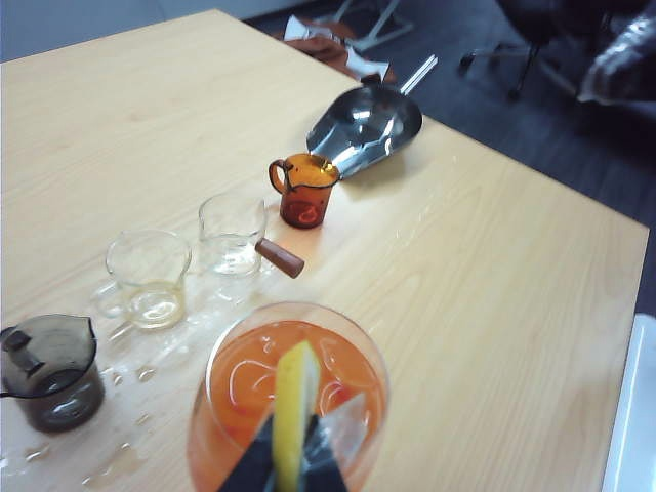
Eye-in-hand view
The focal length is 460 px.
How far from the slice near x=295, y=394 is the point at x=610, y=368?
a. 18.1in b. 8.8in c. 76.7in d. 37.3in
-> a
Estimate the distance from the camera to the point at x=536, y=433.
a. 33.1in b. 22.5in c. 10.4in d. 15.3in
-> d
Which one is deeper in the image, the point at x=50, y=100 or the slice near x=295, y=394?
a. the slice near x=295, y=394 b. the point at x=50, y=100
-> b
Compute the depth of the point at x=169, y=311 in camera coordinates.
a. 55.0in b. 29.3in c. 15.6in d. 8.3in
-> c
depth from camera for the point at x=610, y=368
a. 17.8in b. 29.6in
-> a
How far off is the point at x=294, y=165 from whoever took this picture?
a. 18.9in b. 35.7in c. 10.1in d. 5.3in
-> a
